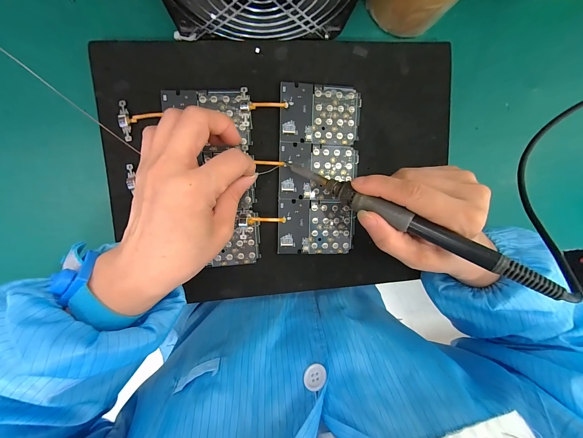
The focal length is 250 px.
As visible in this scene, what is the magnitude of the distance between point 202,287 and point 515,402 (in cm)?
27.1

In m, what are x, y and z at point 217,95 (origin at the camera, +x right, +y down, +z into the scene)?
(-0.069, -0.115, 0.236)

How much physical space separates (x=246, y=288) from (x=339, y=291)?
4.44 inches

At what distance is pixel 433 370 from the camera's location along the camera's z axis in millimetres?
207

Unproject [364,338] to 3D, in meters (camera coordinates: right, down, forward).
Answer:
(0.067, 0.109, 0.232)

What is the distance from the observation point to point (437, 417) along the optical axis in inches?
6.96

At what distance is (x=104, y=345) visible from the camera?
15.0 centimetres

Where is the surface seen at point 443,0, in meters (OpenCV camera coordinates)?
(0.128, -0.183, 0.212)

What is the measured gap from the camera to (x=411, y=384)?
0.647 feet

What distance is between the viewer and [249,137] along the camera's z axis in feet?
0.801

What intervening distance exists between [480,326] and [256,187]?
26.5cm

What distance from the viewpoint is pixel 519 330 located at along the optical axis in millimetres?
238

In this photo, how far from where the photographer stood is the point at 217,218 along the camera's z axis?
18.6 cm

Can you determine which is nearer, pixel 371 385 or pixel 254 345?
pixel 371 385

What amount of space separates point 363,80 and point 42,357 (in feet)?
1.049

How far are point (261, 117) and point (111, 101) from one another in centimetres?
13.3

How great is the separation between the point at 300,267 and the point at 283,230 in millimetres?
44

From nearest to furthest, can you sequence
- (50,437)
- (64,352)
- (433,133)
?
(64,352), (50,437), (433,133)

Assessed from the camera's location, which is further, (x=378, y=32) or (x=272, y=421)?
(x=378, y=32)

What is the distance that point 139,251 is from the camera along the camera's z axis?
0.166 metres

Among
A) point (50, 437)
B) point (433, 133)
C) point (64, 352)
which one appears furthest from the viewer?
point (433, 133)

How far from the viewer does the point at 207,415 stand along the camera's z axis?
0.180 m

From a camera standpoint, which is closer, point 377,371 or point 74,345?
point 74,345
